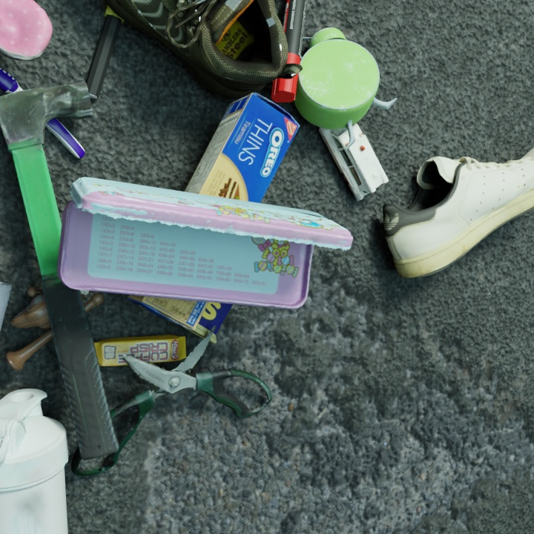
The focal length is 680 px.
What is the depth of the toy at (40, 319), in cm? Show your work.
Edges: (10, 366), (99, 292)
Real span ≈ 10.5 cm
Apparent span = √((99 − 10)² + (366 − 292)²) = 116 px
Distance = focal length × real span / apparent span = 680 × 10.5 / 116 = 61.6 cm
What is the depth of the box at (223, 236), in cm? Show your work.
Edges: (62, 219), (351, 245)
Real span ≈ 22.1 cm
Apparent span = √((351 − 62)² + (245 − 219)²) = 290 px
Distance = focal length × real span / apparent span = 680 × 22.1 / 290 = 51.8 cm
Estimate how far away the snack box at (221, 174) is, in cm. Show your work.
Edges: (276, 103), (168, 320)
Real span ≈ 21.3 cm
Apparent span = √((276 − 168)² + (320 − 103)²) = 242 px
Distance = focal length × real span / apparent span = 680 × 21.3 / 242 = 59.9 cm
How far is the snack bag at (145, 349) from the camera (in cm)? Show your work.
Edges: (96, 353), (186, 347)
Real span ≈ 8.8 cm
Apparent span = √((186 − 96)² + (353 − 347)²) = 90 px
Distance = focal length × real span / apparent span = 680 × 8.8 / 90 = 66.5 cm
